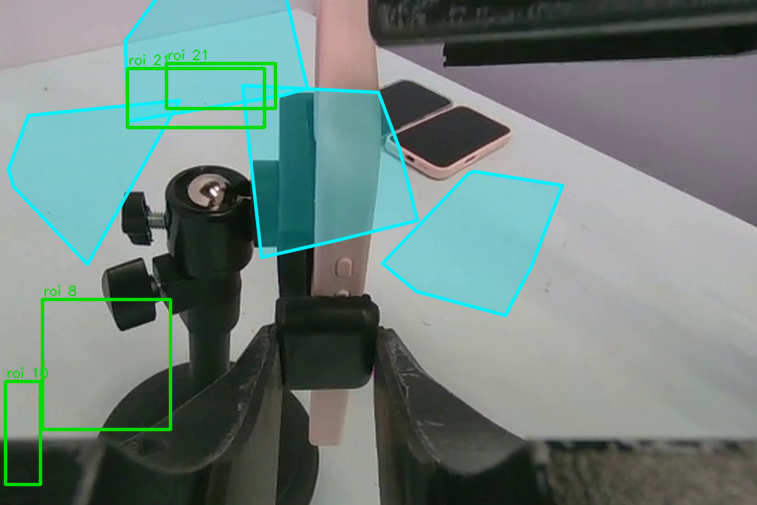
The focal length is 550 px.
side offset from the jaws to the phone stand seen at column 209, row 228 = left: 4.0 centimeters
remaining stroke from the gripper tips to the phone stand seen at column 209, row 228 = 3.9 centimeters
